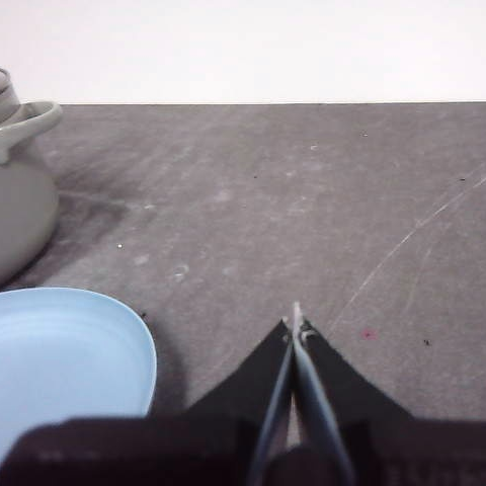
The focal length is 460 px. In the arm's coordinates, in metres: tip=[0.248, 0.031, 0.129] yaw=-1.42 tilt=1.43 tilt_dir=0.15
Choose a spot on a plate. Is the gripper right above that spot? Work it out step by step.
Plate: pixel (48, 371)
Spot straight below the gripper: below the image
Offset right in the image ≈ -0.152 m
Offset up in the image ≈ 0.103 m
Image right, in the arm's axes = (cos(yaw), sin(yaw)) = (cos(-1.42), sin(-1.42)) = (0.150, -0.989)
Image up, in the arm's axes = (-sin(yaw), cos(yaw)) = (0.989, 0.150)
Move = offset right × image right + offset up × image up = -0.152 × (0.150, -0.989) + 0.103 × (0.989, 0.150) = (0.079, 0.166) m
Goal = tip + move = (0.248, 0.031) + (0.079, 0.166) = (0.327, 0.197) m
Distance to move = √(0.079² + 0.166²) = 0.184 m
Lined up (within 0.02 m)? 0.184 ≥ 0.02, so no
